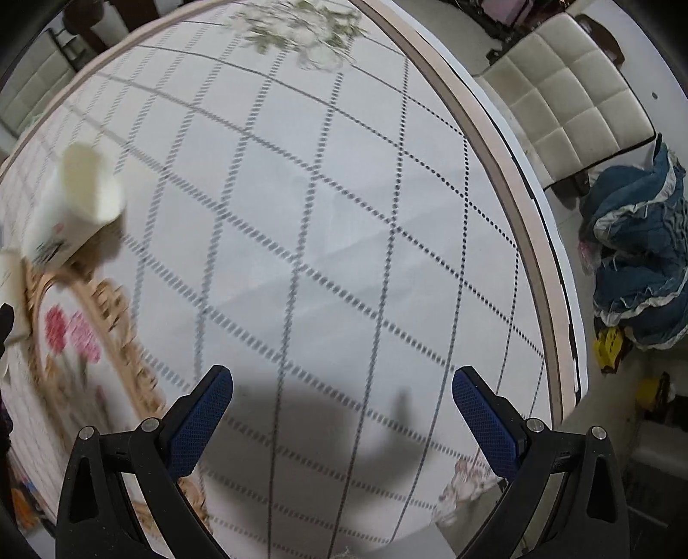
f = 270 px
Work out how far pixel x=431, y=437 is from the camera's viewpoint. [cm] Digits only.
16.3
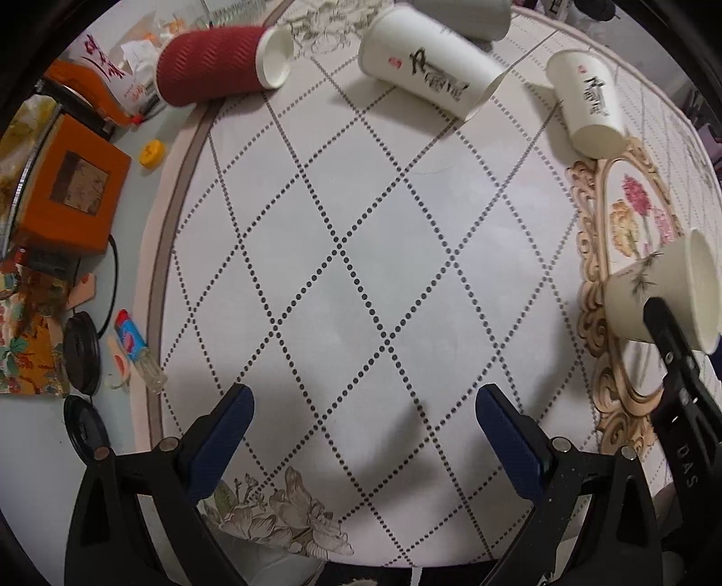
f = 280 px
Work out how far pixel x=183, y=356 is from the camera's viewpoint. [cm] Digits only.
16.7
